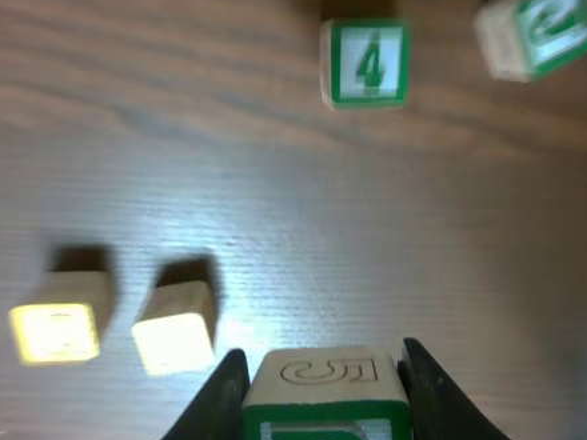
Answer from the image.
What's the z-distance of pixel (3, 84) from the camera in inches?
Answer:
7
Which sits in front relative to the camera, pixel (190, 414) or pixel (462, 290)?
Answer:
pixel (190, 414)
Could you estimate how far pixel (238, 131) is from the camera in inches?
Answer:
8
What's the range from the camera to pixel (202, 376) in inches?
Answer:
10
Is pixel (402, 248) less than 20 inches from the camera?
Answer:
yes
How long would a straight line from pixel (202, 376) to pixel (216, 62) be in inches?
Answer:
7
